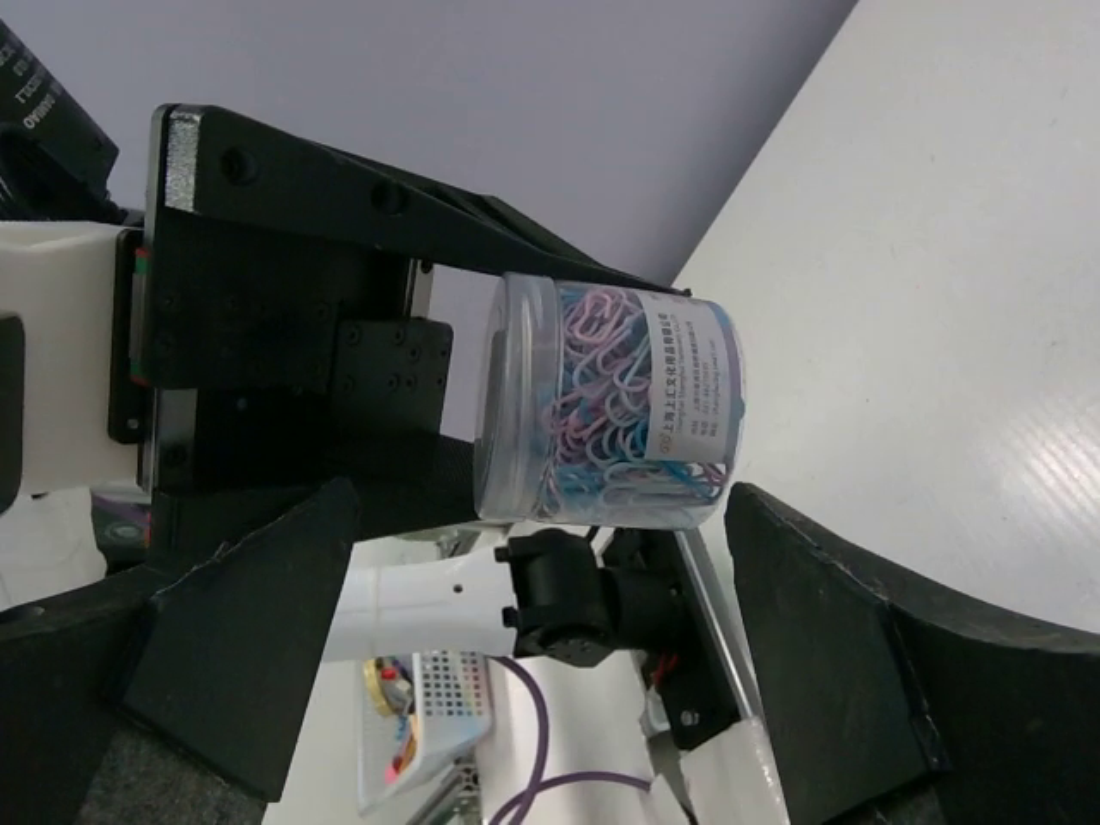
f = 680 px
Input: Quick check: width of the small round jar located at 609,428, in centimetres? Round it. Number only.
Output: 6
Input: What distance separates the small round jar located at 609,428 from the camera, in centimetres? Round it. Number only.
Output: 14
